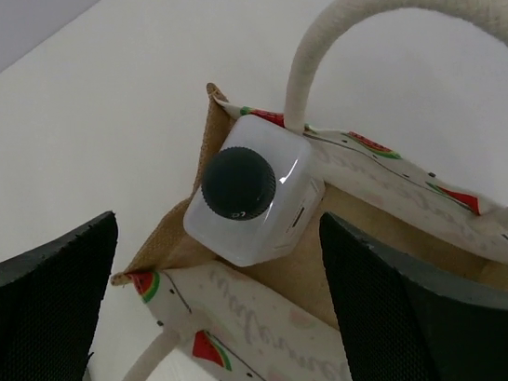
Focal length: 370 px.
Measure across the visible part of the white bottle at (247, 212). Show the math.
Actual span ~ 7.4 cm
Opposite edges: (223, 257), (291, 132)
Apparent span = sqrt((291 - 223)**2 + (257 - 132)**2) = 142 px
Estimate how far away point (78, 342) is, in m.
0.109
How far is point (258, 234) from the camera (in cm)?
18.5
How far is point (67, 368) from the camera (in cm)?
10.1
